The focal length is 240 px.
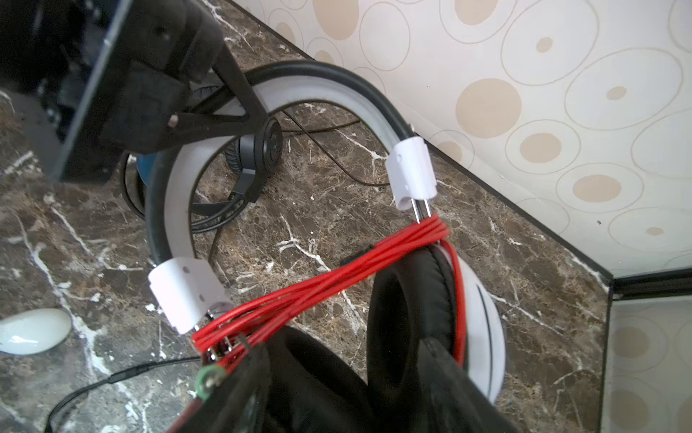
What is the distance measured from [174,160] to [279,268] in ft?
0.776

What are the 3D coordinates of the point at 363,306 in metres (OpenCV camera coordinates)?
(0.026, 0.127, 0.355)

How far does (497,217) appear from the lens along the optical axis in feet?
1.532

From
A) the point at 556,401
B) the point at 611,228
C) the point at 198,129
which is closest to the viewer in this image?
the point at 198,129

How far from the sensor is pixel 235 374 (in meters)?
0.073

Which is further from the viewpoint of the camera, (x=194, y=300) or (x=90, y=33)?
(x=194, y=300)

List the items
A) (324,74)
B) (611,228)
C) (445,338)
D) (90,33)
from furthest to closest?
(611,228)
(324,74)
(445,338)
(90,33)

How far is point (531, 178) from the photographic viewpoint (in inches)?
18.32

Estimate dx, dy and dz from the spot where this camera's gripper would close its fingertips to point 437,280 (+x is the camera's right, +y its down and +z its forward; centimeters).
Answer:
(4.7, -2.0, 2.6)

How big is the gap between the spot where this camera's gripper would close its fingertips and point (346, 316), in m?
0.265

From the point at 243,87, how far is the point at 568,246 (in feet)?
2.088

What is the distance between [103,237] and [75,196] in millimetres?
74

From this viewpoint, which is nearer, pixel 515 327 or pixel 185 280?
pixel 185 280

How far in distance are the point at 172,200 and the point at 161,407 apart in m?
0.269

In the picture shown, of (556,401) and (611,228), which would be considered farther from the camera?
(611,228)

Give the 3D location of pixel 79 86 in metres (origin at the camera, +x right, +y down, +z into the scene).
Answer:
(-0.077, -0.034, 0.070)

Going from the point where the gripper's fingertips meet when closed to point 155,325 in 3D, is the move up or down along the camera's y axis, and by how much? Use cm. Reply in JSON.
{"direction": "down", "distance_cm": 7.8}

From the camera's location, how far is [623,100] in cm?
32.3

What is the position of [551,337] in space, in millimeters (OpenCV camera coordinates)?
(336, 190, 396)

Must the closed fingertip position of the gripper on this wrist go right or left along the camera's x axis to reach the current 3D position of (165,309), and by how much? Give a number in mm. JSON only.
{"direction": "left", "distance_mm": 91}

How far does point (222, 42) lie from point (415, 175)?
10.6 centimetres

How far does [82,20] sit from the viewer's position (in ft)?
0.220

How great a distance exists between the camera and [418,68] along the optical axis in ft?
1.469

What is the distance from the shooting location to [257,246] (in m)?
0.357

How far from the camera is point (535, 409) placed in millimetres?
349

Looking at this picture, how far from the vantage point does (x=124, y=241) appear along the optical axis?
32.5cm

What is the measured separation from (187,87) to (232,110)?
0.068 m
